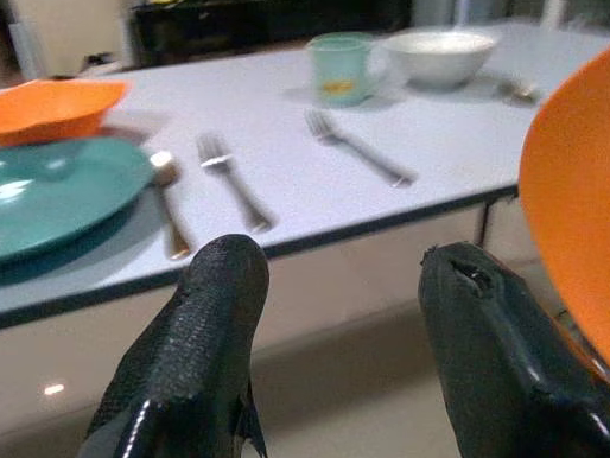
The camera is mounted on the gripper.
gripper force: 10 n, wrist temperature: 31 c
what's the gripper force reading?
10 n
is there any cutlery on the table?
yes, there is
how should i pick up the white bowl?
grip it gently by the rim
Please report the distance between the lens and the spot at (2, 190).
17.5 inches
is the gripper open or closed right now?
it's open
